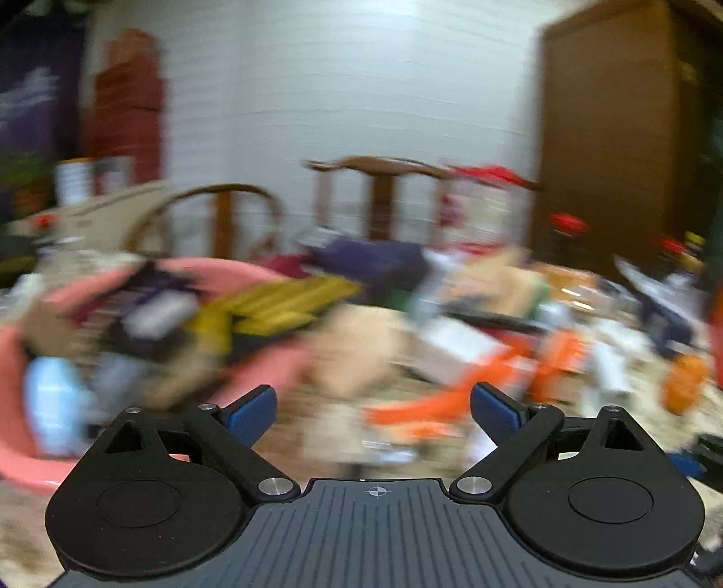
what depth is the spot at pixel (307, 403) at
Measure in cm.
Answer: The depth is 32.3 centimetres.
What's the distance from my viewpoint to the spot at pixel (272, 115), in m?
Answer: Close to 1.225 metres.
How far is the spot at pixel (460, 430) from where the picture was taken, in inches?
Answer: The depth is 11.8 inches.
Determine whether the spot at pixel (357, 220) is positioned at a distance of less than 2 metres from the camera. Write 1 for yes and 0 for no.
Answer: 1
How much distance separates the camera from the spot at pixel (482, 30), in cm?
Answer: 106.6 centimetres or so.
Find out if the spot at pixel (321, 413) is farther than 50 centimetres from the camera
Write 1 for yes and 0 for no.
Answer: 0
